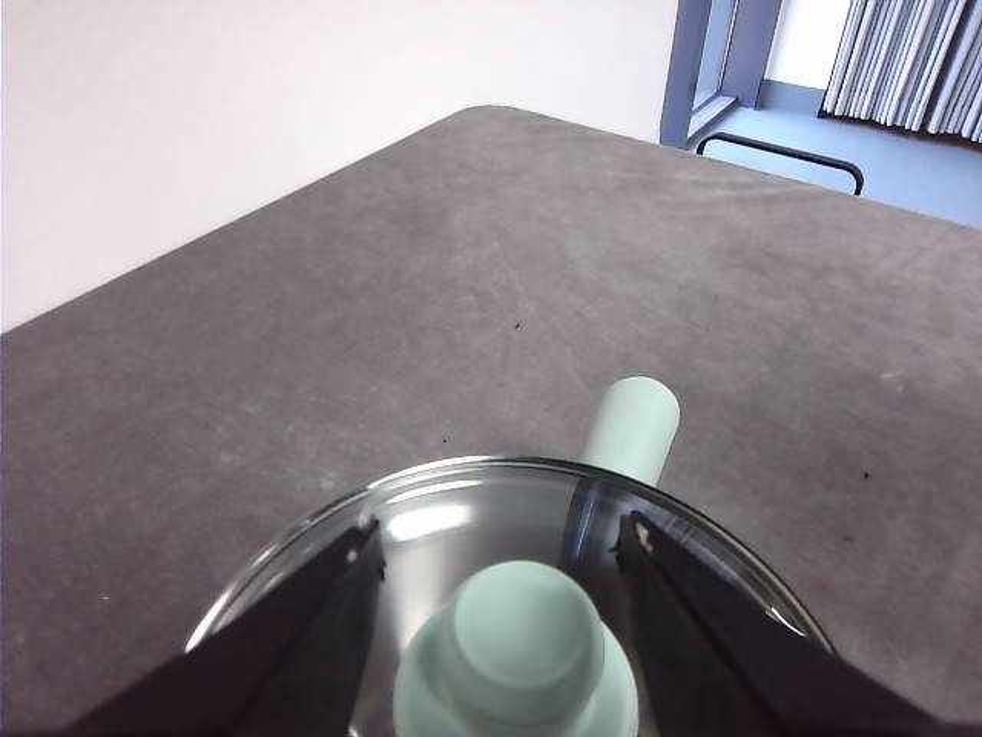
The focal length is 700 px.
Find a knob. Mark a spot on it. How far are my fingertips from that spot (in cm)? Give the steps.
Where the fingertips would meet: pixel (507, 536), depth ≈ 12.3 cm
Knob: pixel (513, 653), depth ≈ 12.7 cm
Ahead = object depth − fingertip depth = 12.7 − 12.3 = 0.4 cm
Right of the fingertips ≈ 0.1 cm
Down from the fingertips ≈ 2.2 cm
Straight-line distance = √(ahead² + right² + down²) = √(0.4² + 0.1² + 2.2²) = 2.2 cm
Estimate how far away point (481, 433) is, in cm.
42.1
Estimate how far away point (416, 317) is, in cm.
50.9
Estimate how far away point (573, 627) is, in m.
0.130
